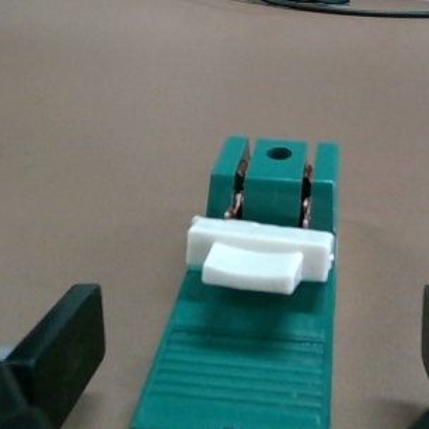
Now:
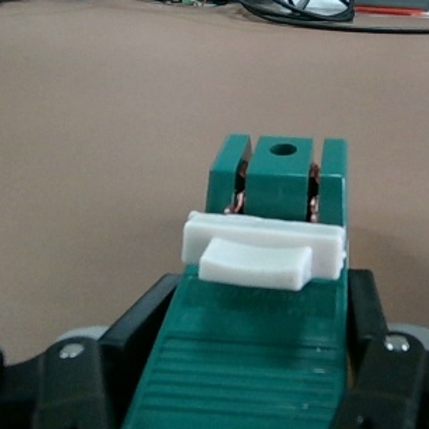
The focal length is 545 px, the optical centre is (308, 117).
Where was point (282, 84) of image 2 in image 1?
[279, 72]
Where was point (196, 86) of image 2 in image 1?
[196, 72]
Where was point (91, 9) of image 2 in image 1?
out of view
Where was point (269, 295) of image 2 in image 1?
[265, 292]
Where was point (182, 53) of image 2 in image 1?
[181, 38]
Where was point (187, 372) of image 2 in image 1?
[192, 362]
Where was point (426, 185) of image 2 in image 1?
[414, 177]
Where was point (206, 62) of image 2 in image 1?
[205, 47]
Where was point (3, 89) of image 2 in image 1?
[7, 74]
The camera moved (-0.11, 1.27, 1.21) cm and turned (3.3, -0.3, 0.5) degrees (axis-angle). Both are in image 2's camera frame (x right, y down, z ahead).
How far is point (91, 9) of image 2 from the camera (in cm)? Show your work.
Same point in image 1: out of view, so can't triangulate
Depth by eye ≈ 58.7 cm
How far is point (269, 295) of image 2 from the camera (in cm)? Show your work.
Same point in image 1: (265, 292)
Lens distortion: small
Corrected for the turn = (265, 292) rotated by (-3.3, 0.3, -0.5) degrees = (269, 328)
Shift in y = 328 - 295 = 33 px
Pixels from centre = 328 - 117 = 211 px
Depth = (focal length × move down - pixels from centre × move ahead) / shift = (545 × 1.27 - 211 × 1.21) / 33 = (692.15 - 255.31) / 33 = 436.84 / 33 = 13.2 cm
